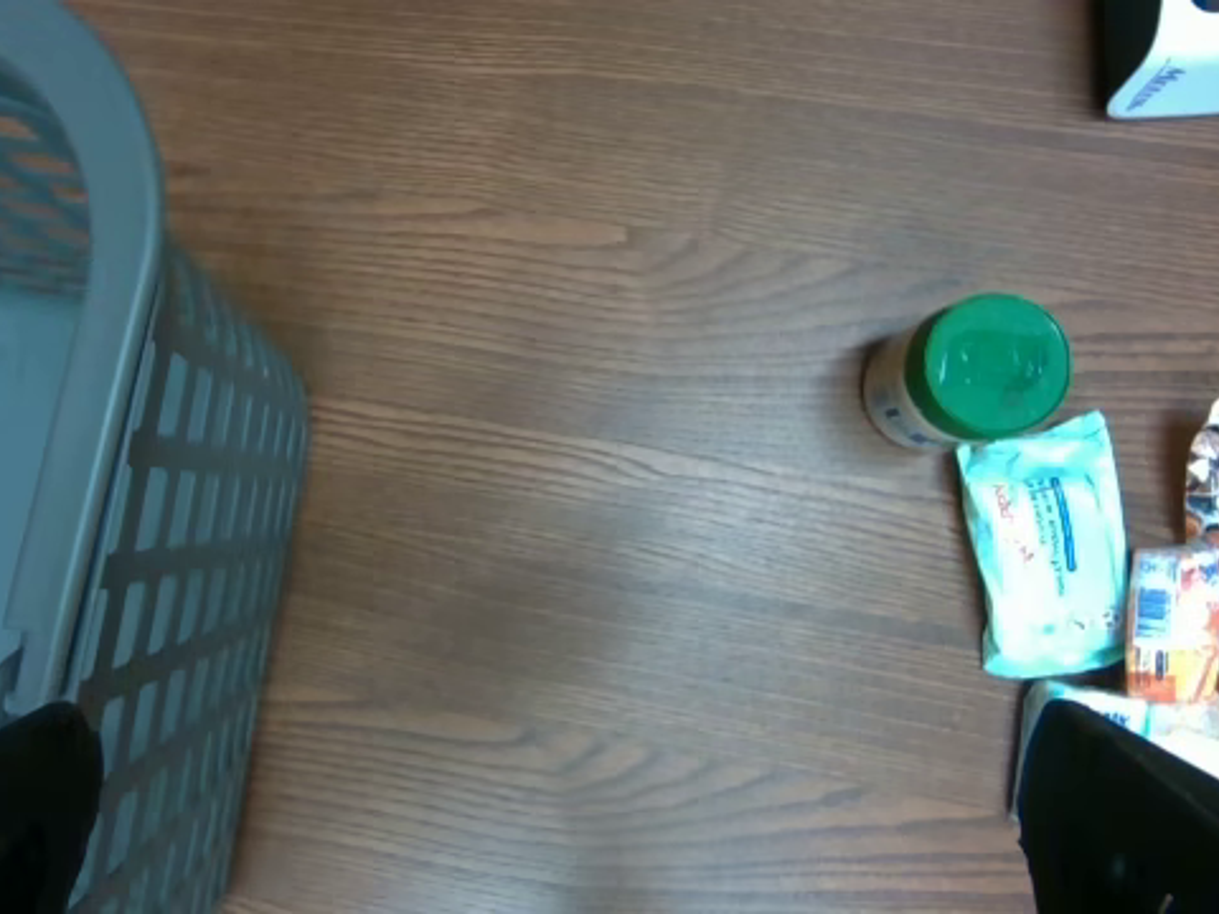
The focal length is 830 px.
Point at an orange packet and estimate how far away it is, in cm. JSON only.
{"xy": [1177, 582], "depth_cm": 40.3}
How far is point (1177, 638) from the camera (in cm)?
40.0
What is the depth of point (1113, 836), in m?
0.079
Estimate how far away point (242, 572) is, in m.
0.359
